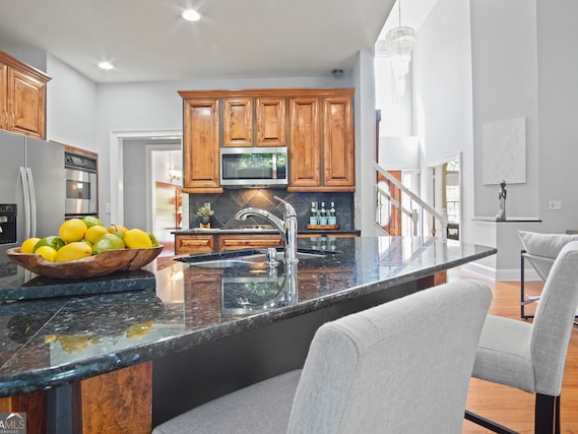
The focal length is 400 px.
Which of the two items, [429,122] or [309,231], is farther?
[429,122]

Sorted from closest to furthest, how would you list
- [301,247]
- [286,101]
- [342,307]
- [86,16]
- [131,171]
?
1. [342,307]
2. [301,247]
3. [86,16]
4. [286,101]
5. [131,171]

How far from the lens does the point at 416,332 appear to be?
0.50 metres

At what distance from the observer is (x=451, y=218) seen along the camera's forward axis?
7591mm

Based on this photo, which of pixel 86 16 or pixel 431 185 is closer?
pixel 86 16

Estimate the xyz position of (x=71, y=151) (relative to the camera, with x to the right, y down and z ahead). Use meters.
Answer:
(-2.39, -0.72, 4.39)

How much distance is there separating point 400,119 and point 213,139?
5.80m

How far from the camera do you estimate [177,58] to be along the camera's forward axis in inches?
168

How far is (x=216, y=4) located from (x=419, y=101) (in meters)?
6.16

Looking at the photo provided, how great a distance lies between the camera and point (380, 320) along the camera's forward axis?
18.0 inches

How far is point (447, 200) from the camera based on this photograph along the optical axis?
763 centimetres

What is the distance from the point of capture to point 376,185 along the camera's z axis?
419 centimetres

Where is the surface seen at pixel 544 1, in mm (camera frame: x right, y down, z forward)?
(3381, -2846, 5308)

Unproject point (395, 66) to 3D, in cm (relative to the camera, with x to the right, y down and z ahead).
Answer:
(221, -312, 832)

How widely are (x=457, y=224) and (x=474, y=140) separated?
1.91 metres

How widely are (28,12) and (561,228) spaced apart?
6405mm

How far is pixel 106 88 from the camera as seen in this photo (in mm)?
5001

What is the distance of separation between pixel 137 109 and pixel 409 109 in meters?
6.18

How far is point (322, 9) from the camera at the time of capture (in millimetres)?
3297

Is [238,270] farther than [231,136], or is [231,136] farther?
[231,136]

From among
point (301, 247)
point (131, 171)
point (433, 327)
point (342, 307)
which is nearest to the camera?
point (433, 327)

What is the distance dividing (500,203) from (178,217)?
5749 mm

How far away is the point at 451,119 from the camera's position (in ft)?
21.9
